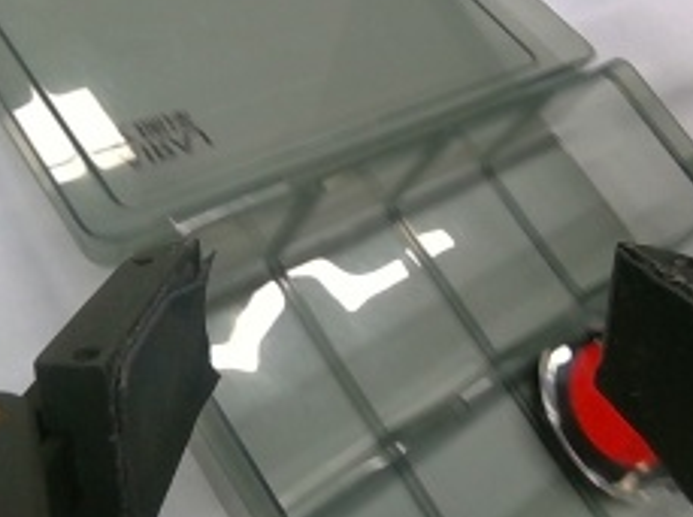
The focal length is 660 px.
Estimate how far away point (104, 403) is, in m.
0.062
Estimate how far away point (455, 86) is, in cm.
26.1
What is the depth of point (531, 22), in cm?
30.0
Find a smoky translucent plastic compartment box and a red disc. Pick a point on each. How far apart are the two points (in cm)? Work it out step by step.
Smoky translucent plastic compartment box: pixel (289, 89), depth ≈ 23.0 cm
Red disc: pixel (603, 433), depth ≈ 20.2 cm
Difference across the image ≈ 15.1 cm
Depth difference = 23.0 - 20.2 = 2.8 cm
Straight-line distance = sqrt(difference across the image^2 + depth difference^2) = sqrt(15.1^2 + 2.8^2) = 15.4 cm
